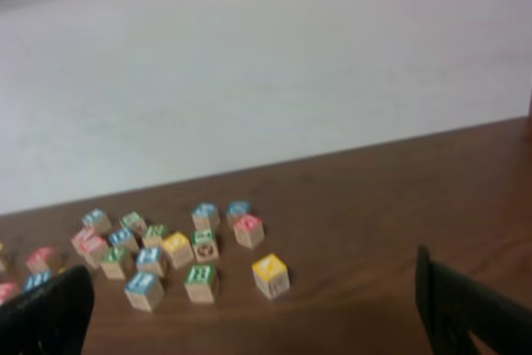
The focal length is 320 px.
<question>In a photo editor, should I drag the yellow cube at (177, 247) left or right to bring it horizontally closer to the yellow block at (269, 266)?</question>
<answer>right</answer>
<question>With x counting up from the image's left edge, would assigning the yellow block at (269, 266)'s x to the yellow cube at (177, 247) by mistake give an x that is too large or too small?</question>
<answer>too large</answer>
